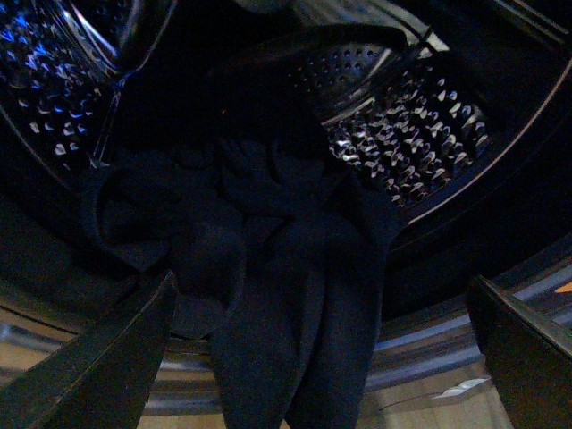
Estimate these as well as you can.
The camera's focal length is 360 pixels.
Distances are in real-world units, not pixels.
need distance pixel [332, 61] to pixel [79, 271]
Around 433 mm.

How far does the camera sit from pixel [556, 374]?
Its depth is about 70 mm.

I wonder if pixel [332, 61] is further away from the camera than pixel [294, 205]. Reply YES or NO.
YES

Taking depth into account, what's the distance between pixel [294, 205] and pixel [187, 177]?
Roughly 117 mm in a straight line.

